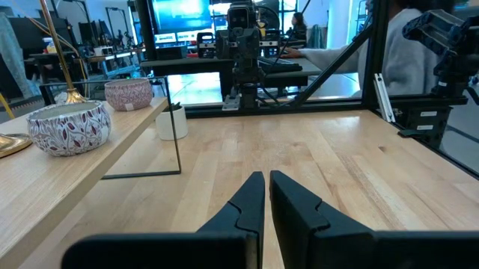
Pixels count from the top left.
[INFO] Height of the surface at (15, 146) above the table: 15 cm
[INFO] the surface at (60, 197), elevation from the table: 15 cm
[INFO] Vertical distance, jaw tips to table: 18 cm
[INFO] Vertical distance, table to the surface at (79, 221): 0 cm
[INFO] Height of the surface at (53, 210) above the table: 15 cm
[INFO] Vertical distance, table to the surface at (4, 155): 15 cm
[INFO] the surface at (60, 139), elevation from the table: 17 cm
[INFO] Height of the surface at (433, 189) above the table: 0 cm
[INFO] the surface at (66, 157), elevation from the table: 15 cm
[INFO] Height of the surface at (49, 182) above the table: 15 cm
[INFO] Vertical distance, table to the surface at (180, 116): 5 cm
